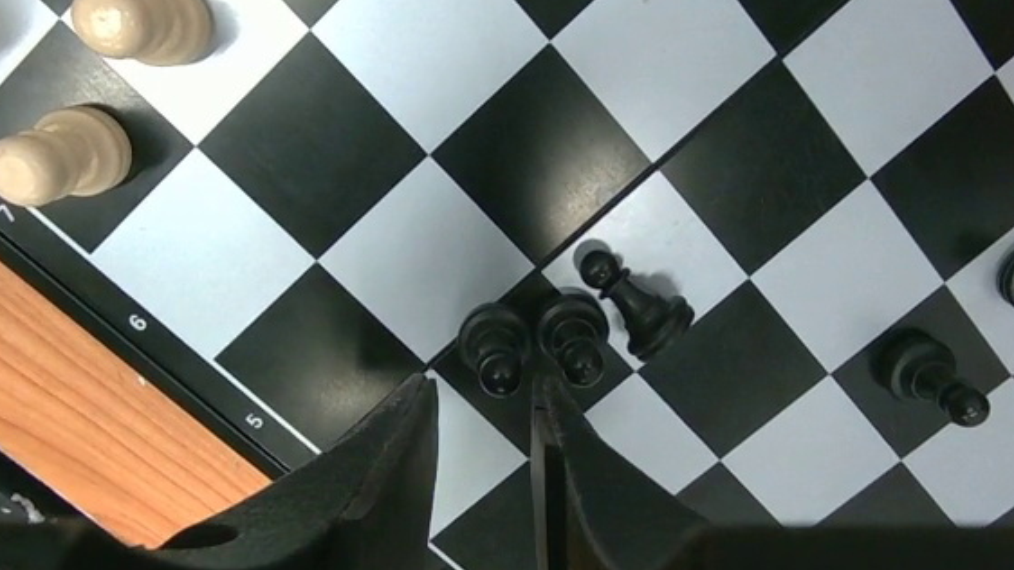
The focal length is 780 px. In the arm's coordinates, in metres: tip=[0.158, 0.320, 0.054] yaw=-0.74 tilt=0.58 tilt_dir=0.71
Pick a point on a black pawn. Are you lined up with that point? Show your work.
Black pawn: pixel (657, 316)
Where the gripper would land: (483, 392)
Gap right in the picture ~ 0.034 m
Gap up in the picture ~ 0.013 m
Picture right, in the arm's axes = (cos(yaw), sin(yaw)) = (cos(-0.74), sin(-0.74)) = (0.738, -0.674)
Picture up, in the arm's axes = (-sin(yaw), cos(yaw)) = (0.674, 0.738)
Move = gap right * picture right + gap up * picture up = 0.034 * (0.738, -0.674) + 0.013 * (0.674, 0.738) = (0.034, -0.013) m
Goal = tip + move = (0.158, 0.320) + (0.034, -0.013) = (0.192, 0.307) m
Length of the move = sqrt(0.034**2 + (-0.013)**2) = 0.036 m
Lined up (within 0.02 m)? 0.036 >= 0.02, so no
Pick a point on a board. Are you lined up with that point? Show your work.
Board: pixel (811, 80)
Where the gripper would land: (483, 392)
Gap right in the picture ~ 0.066 m
Gap up in the picture ~ 0.059 m
Picture right, in the arm's axes = (cos(yaw), sin(yaw)) = (cos(-0.74), sin(-0.74)) = (0.738, -0.674)
Picture up, in the arm's axes = (-sin(yaw), cos(yaw)) = (0.674, 0.738)
Move = gap right * picture right + gap up * picture up = 0.066 * (0.738, -0.674) + 0.059 * (0.674, 0.738) = (0.088, -0.001) m
Goal = tip + move = (0.158, 0.320) + (0.088, -0.001) = (0.246, 0.319) m
Length of the move = sqrt(0.088**2 + (-0.001)**2) = 0.088 m
Lined up (within 0.02 m)? 0.088 >= 0.02, so no
